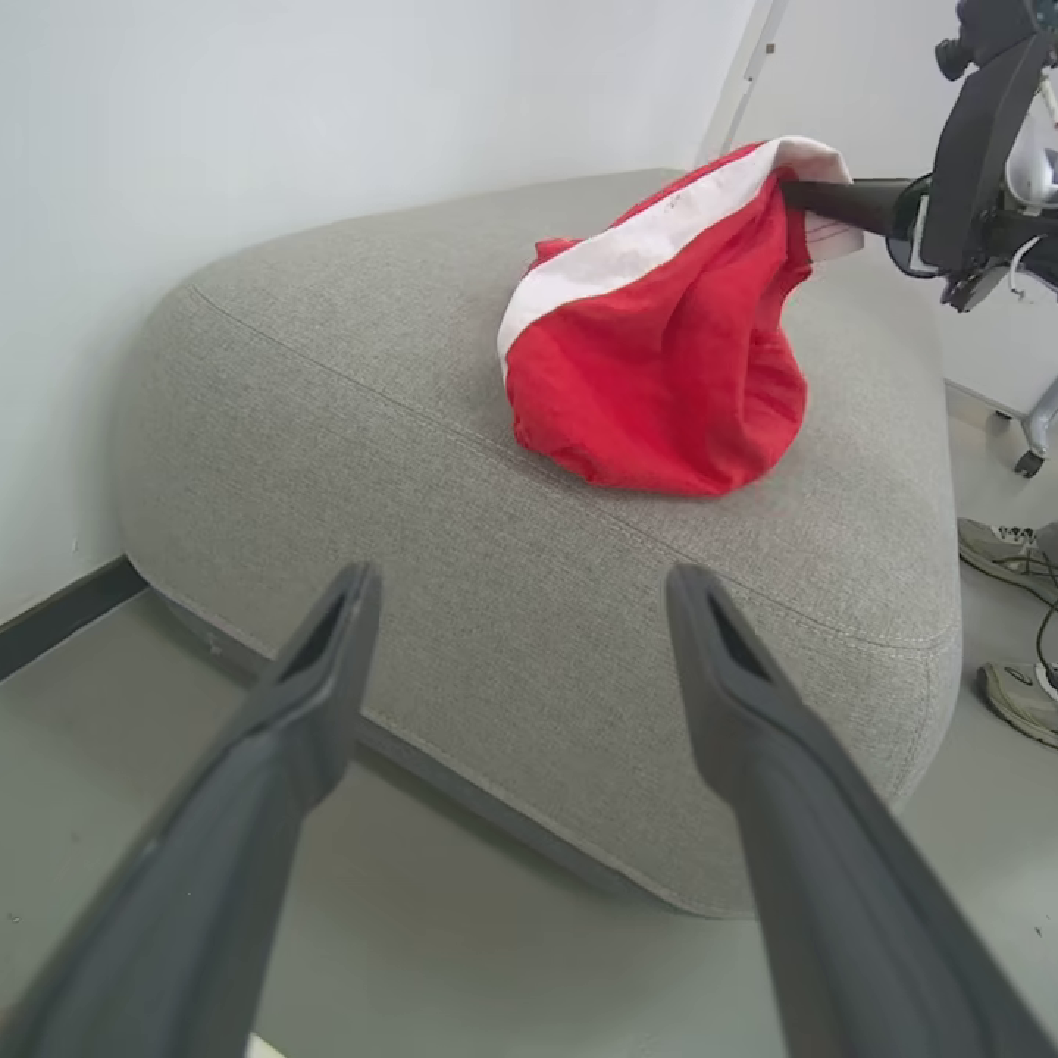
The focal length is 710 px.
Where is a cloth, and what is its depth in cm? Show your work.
Position in the image: (647, 357)
Endpoints: (536, 257), (785, 339)
Apparent size = sqrt((785 - 536)**2 + (339 - 257)**2) = 262 px
Physical size ~ 14.2 cm
Depth = focal length * physical size / apparent size = 710 * 14.2 / 262 = 38.5 cm
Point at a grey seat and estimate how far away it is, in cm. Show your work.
Position in the image: (321, 453)
Endpoints: (134, 350), (959, 643)
Apparent size = sqrt((959 - 134)**2 + (643 - 350)**2) = 875 px
Physical size ~ 51.4 cm
Depth = focal length * physical size / apparent size = 710 * 51.4 / 875 = 41.7 cm
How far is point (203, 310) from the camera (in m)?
0.42
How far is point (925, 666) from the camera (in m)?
0.37
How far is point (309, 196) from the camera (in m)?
0.57
